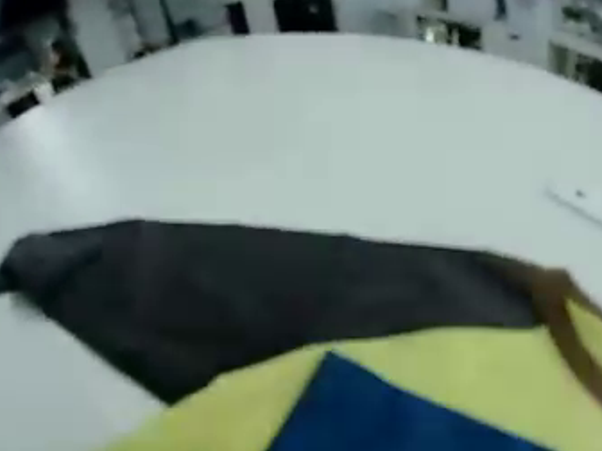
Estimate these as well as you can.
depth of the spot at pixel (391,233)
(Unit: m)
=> 0.250
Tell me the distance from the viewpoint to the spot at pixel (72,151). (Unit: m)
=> 0.516
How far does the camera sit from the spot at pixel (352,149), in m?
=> 0.362
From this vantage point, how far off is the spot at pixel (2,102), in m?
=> 3.318
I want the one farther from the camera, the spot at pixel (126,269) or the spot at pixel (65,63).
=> spot at pixel (65,63)
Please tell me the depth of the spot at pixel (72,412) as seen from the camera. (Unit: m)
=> 0.154
